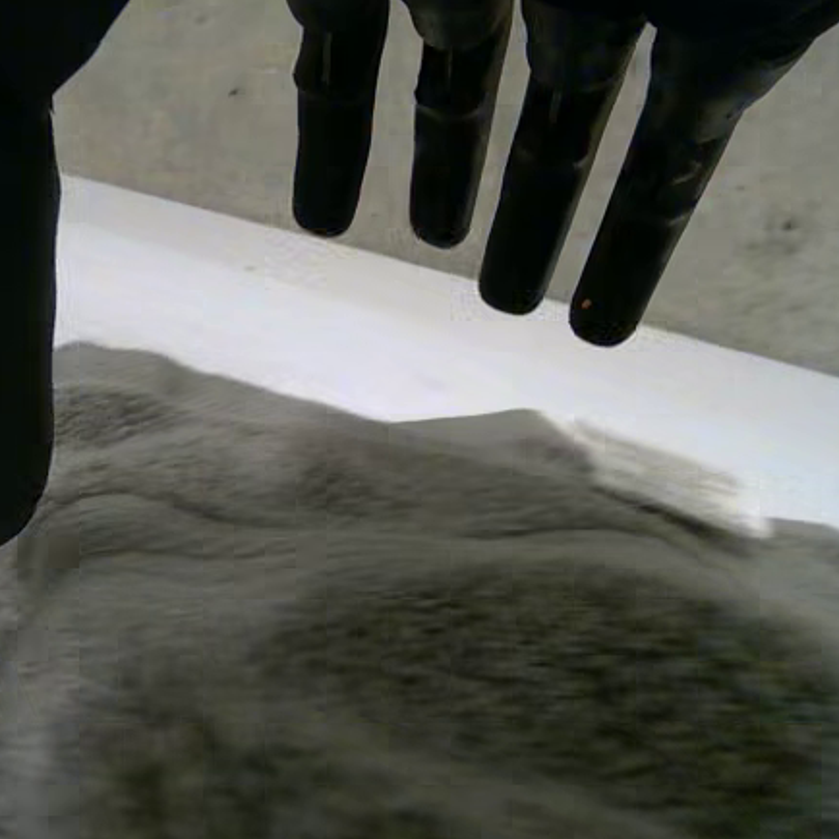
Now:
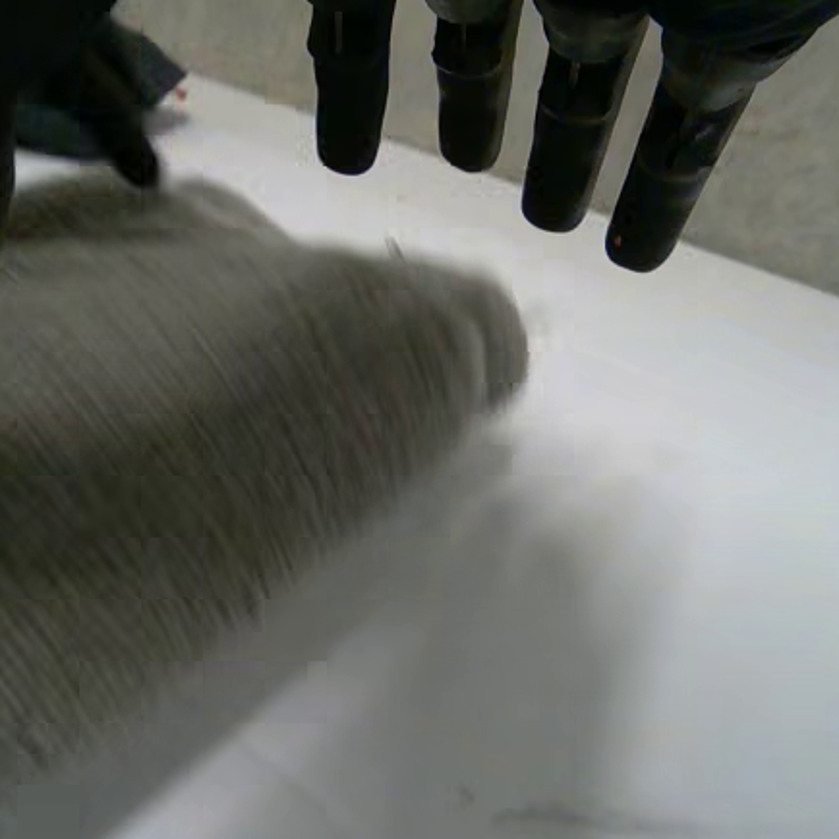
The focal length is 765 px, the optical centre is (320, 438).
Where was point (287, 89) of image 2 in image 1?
[155, 178]
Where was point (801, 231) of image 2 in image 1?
[699, 285]
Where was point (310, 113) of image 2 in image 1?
[180, 200]
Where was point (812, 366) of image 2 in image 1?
[727, 425]
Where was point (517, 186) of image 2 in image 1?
[397, 260]
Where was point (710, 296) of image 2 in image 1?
[606, 357]
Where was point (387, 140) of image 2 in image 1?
[260, 222]
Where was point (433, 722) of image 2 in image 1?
out of view
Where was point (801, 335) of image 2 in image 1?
[711, 392]
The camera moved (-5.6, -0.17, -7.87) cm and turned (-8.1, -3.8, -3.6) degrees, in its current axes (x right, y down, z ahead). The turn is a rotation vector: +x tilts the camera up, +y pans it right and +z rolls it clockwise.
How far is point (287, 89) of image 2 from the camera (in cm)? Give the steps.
Same point in image 1: (155, 178)
Lens distortion: small
Corrected for the turn = (155, 178) rotated by (8.1, 3.8, 3.6) degrees = (220, 45)
Shift in x = 220 − 287 = -67 px
Pixels from centre = 220 − 320 = -100 px
Depth = (focal length × move right − pixels from centre × move ahead) ÷ shift = (765 × (-5.6) − (-100) × (-7.87)) ÷ (-67) = (-4284 − 787) ÷ (-67) = -5071 ÷ (-67) = 75.7 cm
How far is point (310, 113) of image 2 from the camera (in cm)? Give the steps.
Same point in image 1: (180, 200)
Lens distortion: small
Corrected for the turn = (180, 200) rotated by (8.1, 3.8, 3.6) degrees = (245, 71)
Shift in x = 245 − 310 = -65 px
Pixels from centre = 245 − 320 = -75 px
Depth = (focal length × move right − pixels from centre × move ahead) ÷ shift = (765 × (-5.6) − (-75) × (-7.87)) ÷ (-65) = (-4284 − 590.25) ÷ (-65) = -4874.25 ÷ (-65) = 75.0 cm
